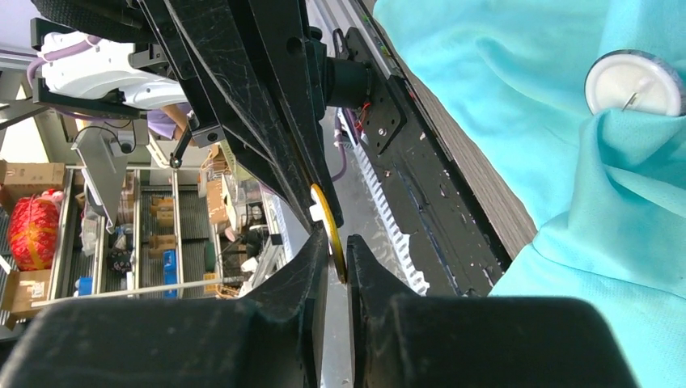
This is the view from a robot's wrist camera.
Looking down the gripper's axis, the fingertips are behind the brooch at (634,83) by 0.05m.
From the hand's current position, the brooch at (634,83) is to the right.
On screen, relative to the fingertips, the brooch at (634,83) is higher.
